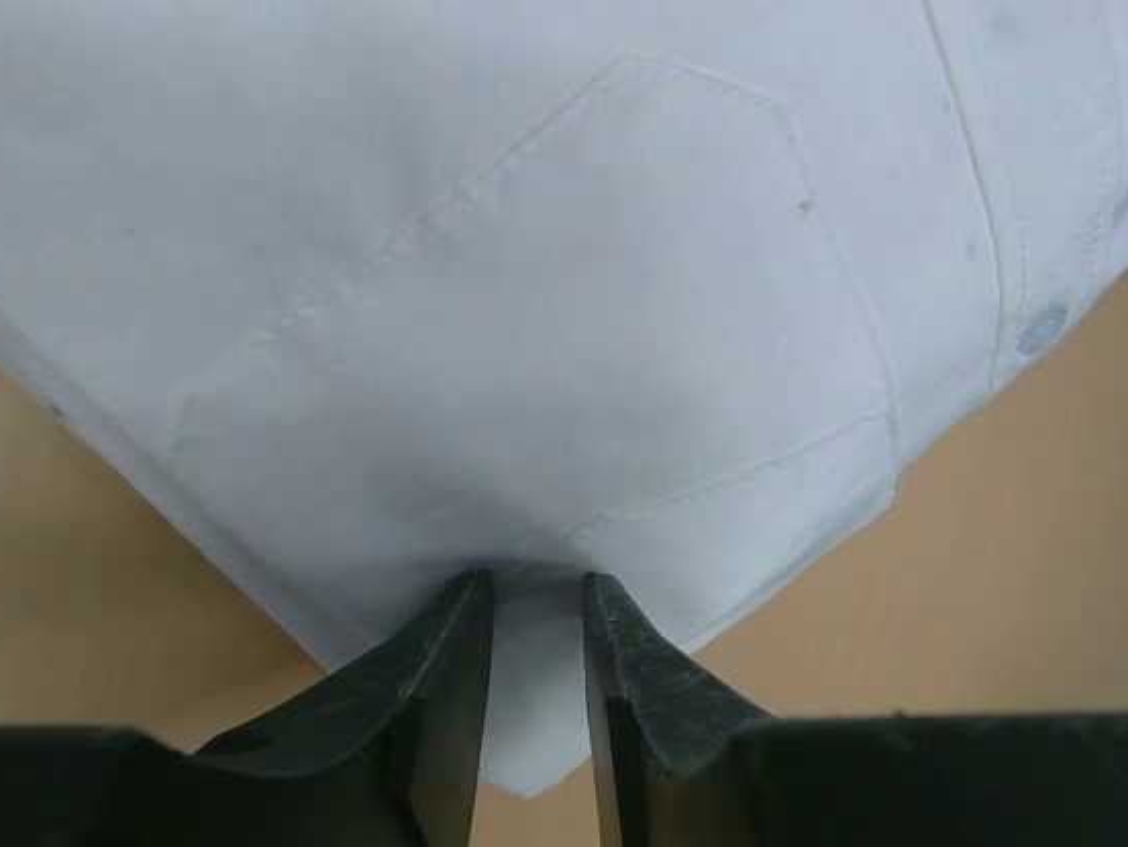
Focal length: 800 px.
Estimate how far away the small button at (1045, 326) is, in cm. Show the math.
Actual size ~ 1.3 cm
Endpoints: (1019, 353), (1066, 306)
Size in pixels = sqrt((1066 - 1019)**2 + (353 - 306)**2) = 66 px
Distance = focal length * actual size / size in pixels = 800 * 1.3 / 66 = 15.8 cm
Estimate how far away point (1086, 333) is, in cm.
22.0
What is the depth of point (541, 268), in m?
0.12
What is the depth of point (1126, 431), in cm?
24.9
